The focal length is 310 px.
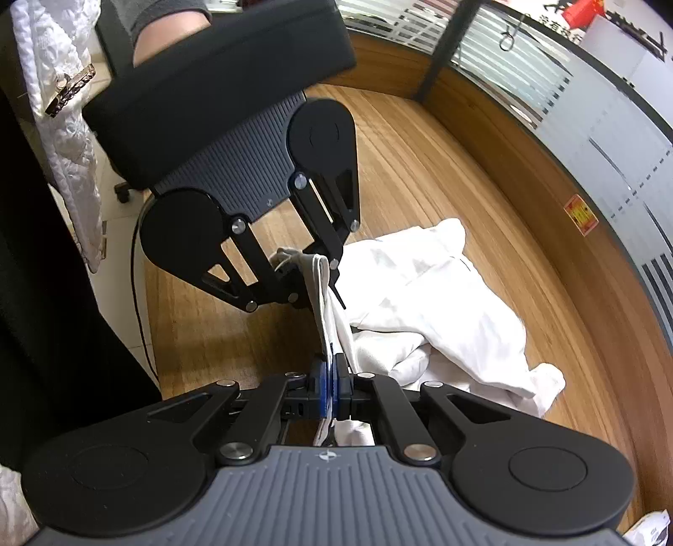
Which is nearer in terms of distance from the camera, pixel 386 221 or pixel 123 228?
pixel 386 221

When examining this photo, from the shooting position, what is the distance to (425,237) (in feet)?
1.051

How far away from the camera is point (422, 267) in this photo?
294 millimetres

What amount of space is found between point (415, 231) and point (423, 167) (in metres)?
0.189

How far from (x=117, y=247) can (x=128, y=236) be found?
0.068 meters

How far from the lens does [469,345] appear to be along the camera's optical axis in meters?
0.238

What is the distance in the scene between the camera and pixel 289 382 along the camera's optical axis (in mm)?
97

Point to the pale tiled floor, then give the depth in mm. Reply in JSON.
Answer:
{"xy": [114, 261], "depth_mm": 1010}

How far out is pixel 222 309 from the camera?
229mm

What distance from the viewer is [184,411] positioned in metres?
0.074

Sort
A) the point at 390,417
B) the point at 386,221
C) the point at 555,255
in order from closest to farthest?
the point at 390,417 < the point at 386,221 < the point at 555,255

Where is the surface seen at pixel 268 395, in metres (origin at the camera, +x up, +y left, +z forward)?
(-0.030, 0.019, 0.083)

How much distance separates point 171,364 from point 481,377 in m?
0.237

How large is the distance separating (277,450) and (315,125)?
0.358 ft

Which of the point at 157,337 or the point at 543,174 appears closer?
the point at 157,337

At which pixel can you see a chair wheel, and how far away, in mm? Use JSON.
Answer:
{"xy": [123, 192], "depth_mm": 1108}

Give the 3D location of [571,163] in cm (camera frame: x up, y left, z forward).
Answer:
(21.4, -39.9, 38.8)

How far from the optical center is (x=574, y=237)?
0.412 meters

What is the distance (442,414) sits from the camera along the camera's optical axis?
7.3 cm
